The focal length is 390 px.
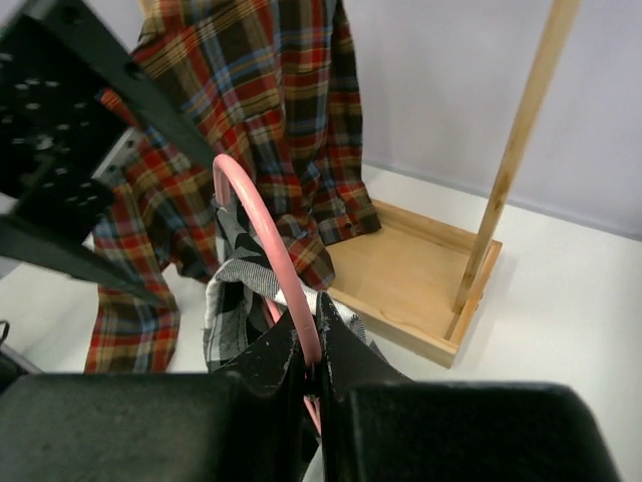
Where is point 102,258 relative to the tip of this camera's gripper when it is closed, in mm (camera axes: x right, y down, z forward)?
(-122, -12, 76)

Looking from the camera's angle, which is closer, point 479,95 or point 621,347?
point 621,347

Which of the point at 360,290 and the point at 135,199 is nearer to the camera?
the point at 135,199

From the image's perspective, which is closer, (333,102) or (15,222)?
(15,222)

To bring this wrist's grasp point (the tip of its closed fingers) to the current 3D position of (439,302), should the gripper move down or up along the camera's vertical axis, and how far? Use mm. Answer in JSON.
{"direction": "down", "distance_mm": 79}

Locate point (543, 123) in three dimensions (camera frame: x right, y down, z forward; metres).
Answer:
(0.397, -0.217, 0.695)

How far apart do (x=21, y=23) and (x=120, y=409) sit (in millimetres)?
212

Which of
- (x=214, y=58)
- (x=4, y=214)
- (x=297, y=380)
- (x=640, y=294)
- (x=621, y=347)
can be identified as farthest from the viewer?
(x=640, y=294)

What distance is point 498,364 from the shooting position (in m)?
0.60

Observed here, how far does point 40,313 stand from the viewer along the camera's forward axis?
2.375ft

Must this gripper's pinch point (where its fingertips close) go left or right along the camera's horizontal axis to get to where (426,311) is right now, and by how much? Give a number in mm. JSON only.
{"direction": "right", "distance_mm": 181}

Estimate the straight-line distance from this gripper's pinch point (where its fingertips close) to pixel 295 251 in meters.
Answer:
0.49

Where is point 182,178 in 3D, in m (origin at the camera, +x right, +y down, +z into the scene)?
(-0.189, -0.090, 0.533)

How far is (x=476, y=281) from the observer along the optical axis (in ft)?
2.03

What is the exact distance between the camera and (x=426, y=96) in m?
0.77

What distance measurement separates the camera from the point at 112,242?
533 mm

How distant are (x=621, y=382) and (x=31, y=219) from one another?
722mm

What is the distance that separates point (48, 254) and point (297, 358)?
0.541ft

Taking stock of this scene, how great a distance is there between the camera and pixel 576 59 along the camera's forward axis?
0.60 meters

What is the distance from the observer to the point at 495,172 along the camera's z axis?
0.81m

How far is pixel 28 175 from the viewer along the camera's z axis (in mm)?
210

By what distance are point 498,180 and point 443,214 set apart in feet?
1.24

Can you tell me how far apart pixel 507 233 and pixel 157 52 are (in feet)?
2.18

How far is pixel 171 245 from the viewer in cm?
61.0

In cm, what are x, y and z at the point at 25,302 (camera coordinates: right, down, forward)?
(-56.6, 11.2, 74.4)

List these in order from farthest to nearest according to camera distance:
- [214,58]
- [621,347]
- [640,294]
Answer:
[640,294] → [621,347] → [214,58]

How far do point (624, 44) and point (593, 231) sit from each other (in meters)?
0.33
